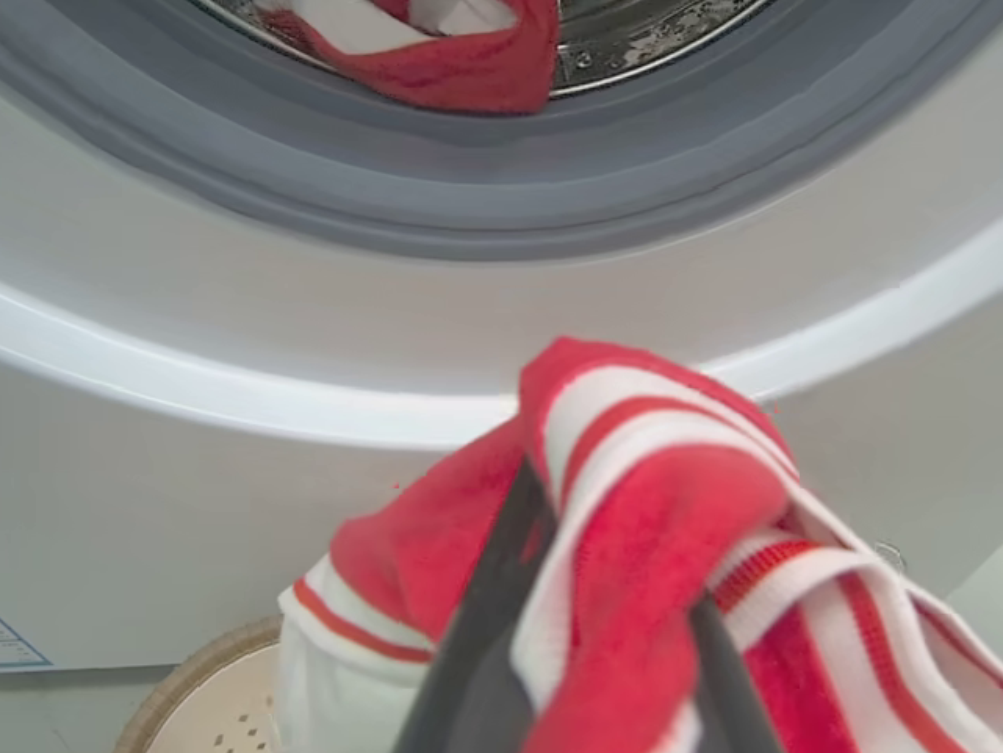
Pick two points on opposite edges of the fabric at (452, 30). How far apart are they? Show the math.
Real size ≈ 8.6 cm
Endpoints: (298, 44), (557, 22)
Size in the image = √((557 - 298)² + (44 - 22)²) = 260 px
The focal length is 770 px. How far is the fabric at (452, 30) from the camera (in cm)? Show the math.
Distance = focal length × real size / size in the image = 770 × 8.6 / 260 = 25.5 cm
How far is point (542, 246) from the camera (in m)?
0.239
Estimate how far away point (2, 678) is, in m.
0.407
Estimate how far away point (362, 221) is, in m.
0.226
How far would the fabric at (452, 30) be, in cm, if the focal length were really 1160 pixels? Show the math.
Distance = focal length × real size / size in the image = 1160 × 8.6 / 260 = 38.4 cm
